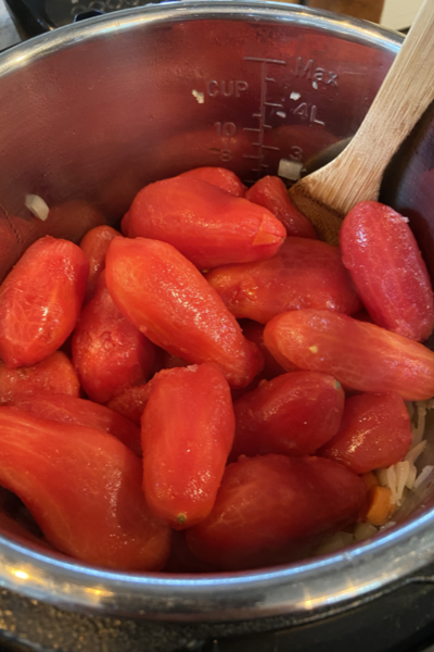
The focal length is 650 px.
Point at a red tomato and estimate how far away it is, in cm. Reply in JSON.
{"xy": [273, 510], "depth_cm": 24.9}
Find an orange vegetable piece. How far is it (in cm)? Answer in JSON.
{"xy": [380, 505], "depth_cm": 27.1}
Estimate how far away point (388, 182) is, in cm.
33.7
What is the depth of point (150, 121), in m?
0.35
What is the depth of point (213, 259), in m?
0.32
